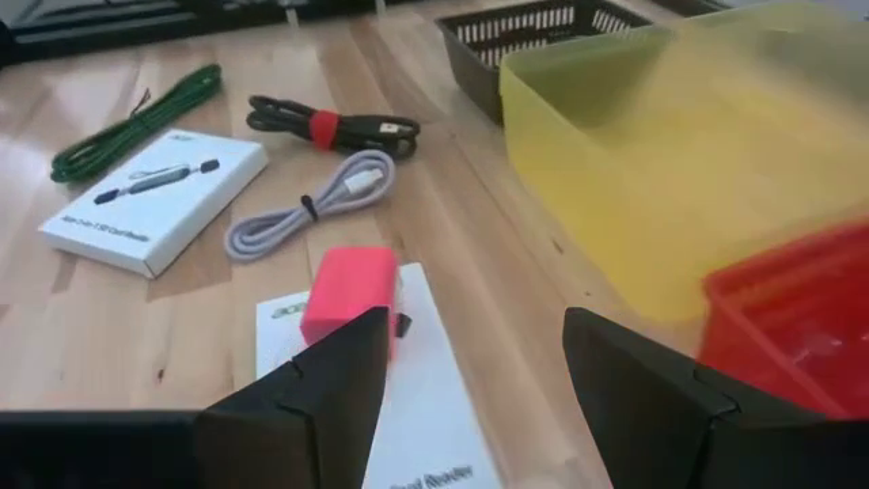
| the pink charger block at x=355, y=287 L/R of the fingertips | Left. |
| approach-axis distance from the jaw tips to the pink charger block at x=355, y=287 | 6.2 centimeters. |
